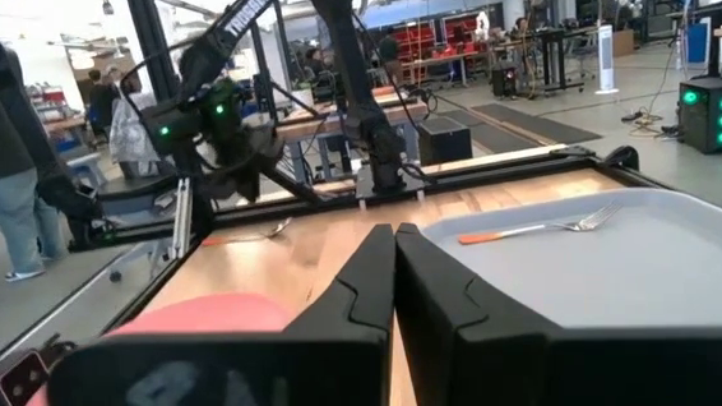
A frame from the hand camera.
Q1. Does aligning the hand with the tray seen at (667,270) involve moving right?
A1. yes

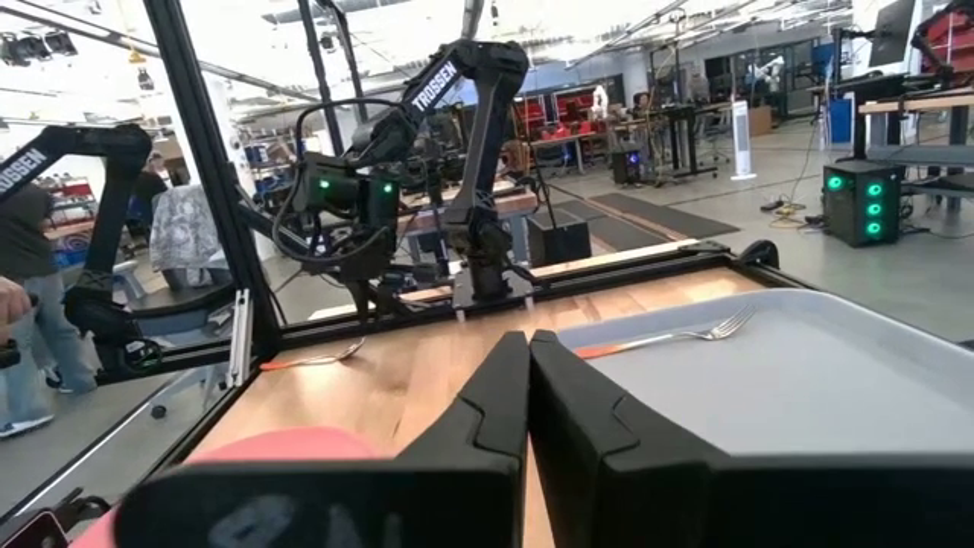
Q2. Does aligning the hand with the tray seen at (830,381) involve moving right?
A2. yes

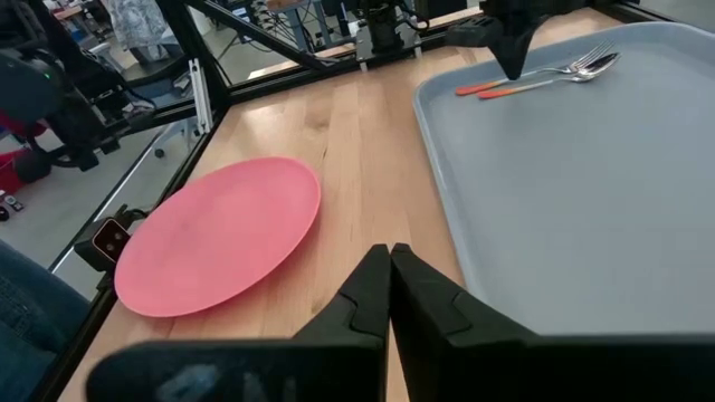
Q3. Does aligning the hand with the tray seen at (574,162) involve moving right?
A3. yes

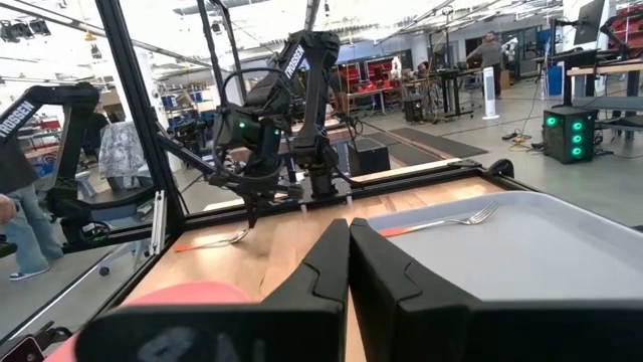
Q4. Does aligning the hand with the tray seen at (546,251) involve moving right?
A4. yes

